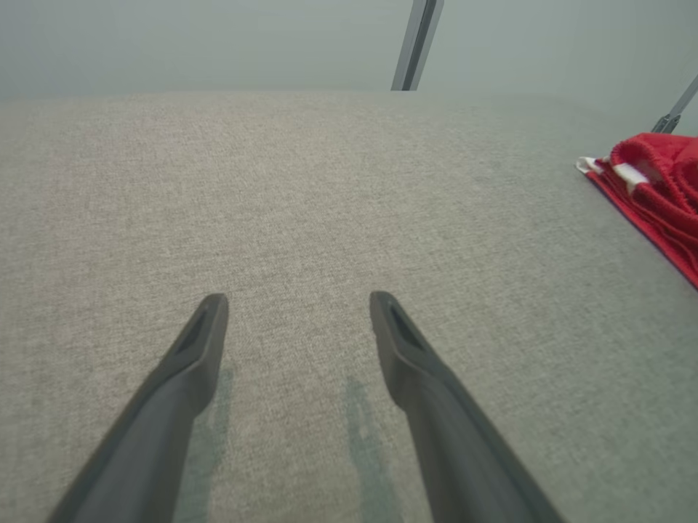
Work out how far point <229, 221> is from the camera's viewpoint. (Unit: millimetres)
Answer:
174
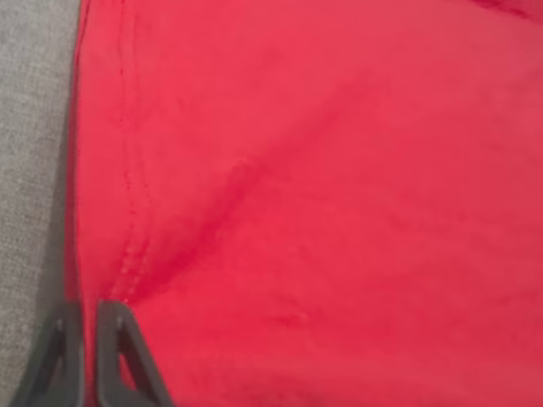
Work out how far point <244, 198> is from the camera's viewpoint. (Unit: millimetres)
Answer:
174
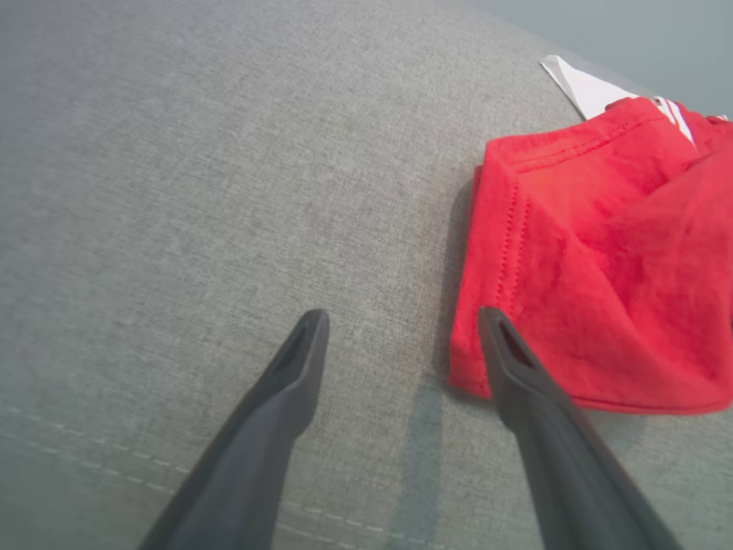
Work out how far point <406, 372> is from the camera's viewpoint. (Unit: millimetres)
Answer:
126
